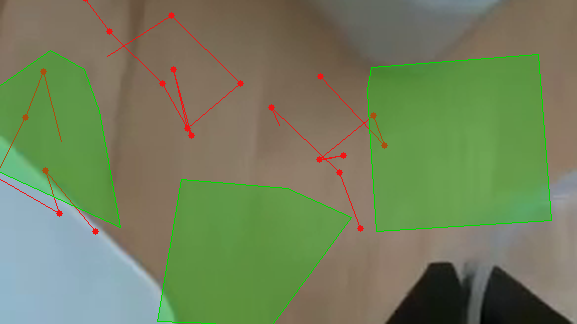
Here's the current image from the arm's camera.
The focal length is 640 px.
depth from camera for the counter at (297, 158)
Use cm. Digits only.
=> 24.3
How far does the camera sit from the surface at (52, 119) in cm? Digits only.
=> 24.3
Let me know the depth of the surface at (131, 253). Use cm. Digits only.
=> 23.5
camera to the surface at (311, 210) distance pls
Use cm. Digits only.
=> 23.9
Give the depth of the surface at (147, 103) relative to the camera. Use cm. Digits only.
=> 24.5
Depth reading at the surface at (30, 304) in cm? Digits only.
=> 23.0
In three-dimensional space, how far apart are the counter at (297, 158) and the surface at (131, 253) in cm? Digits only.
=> 6.7
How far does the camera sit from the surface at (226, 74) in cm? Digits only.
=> 24.8
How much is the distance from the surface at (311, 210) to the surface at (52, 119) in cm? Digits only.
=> 9.6
